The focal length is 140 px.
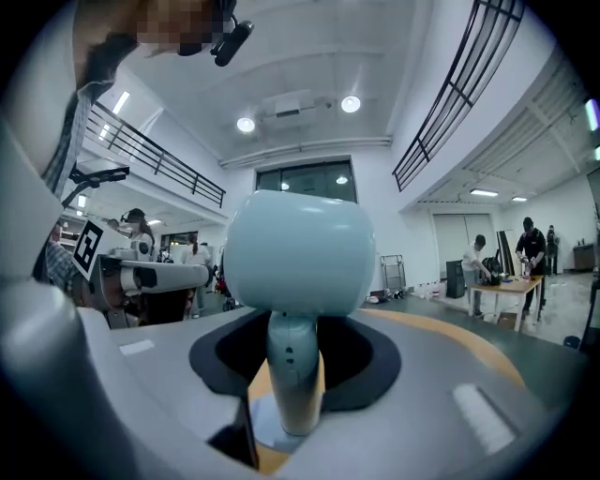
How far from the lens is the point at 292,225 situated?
0.12 metres

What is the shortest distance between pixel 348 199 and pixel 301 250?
13.072 ft

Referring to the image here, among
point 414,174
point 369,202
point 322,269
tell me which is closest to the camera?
point 322,269

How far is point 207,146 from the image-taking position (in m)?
3.21

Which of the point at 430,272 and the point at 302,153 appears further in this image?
the point at 302,153

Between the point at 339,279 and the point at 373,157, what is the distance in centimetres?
452.3

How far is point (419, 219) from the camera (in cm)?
290.5

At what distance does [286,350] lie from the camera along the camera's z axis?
0.407ft

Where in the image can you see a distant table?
(511, 285)

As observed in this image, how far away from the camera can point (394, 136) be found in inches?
113.62

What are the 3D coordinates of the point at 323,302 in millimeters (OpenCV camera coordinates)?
(22, 60, 123)

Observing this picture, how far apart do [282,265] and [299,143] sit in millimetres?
4232

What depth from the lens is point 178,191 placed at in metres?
2.35

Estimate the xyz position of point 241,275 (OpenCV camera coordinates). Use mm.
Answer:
(-54, 35, 123)

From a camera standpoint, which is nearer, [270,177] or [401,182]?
[401,182]

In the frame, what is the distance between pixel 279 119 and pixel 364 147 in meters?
2.49

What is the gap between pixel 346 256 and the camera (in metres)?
0.12

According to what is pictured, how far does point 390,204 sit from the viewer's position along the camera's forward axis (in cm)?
317.9
